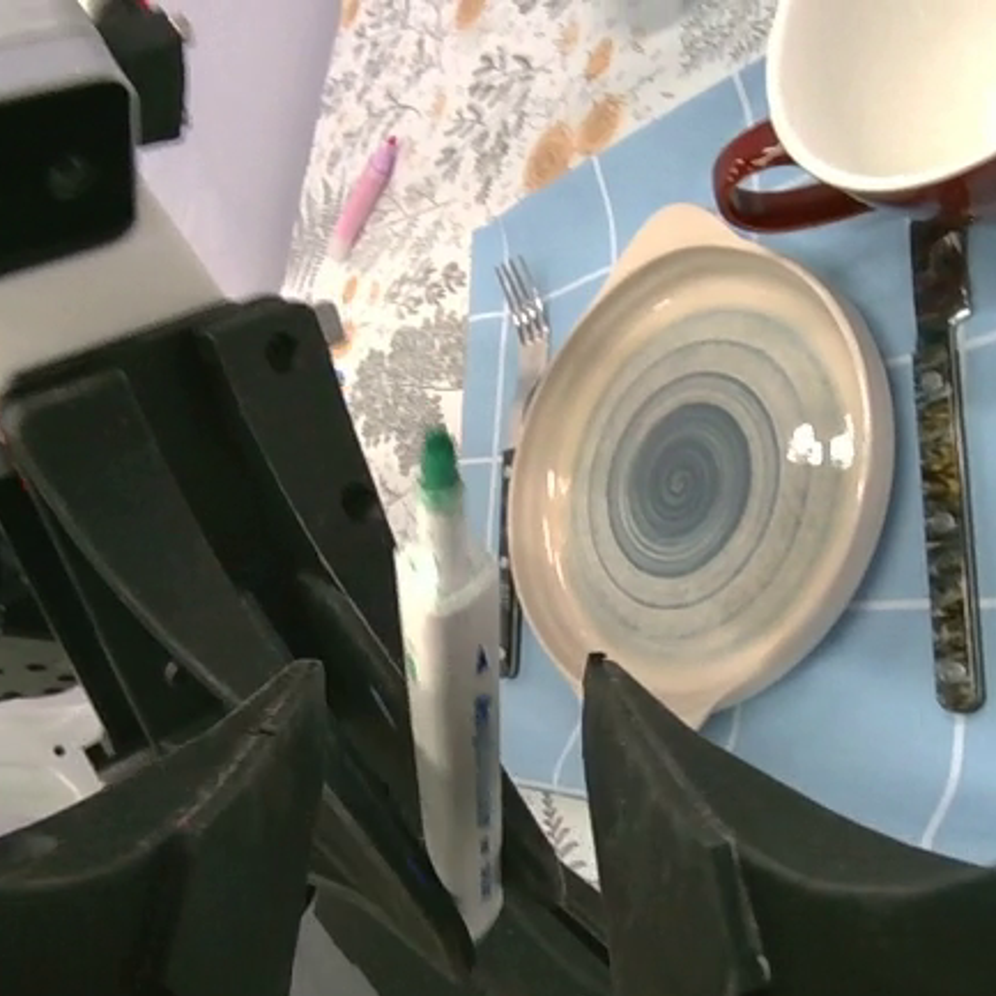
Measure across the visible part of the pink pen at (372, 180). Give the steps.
Physical span ≈ 10.3 cm
Endpoints: (333, 259), (395, 135)
Apparent span = √((395 − 333)² + (259 − 135)²) = 139 px
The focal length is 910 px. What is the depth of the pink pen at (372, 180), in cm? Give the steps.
Distance = focal length × physical span / apparent span = 910 × 10.3 / 139 = 67.4 cm
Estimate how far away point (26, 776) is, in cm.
47.9
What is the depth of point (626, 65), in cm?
44.6
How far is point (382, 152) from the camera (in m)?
0.650
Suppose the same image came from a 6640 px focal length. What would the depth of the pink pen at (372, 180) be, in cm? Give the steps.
Distance = focal length × physical span / apparent span = 6640 × 10.3 / 139 = 492.0 cm
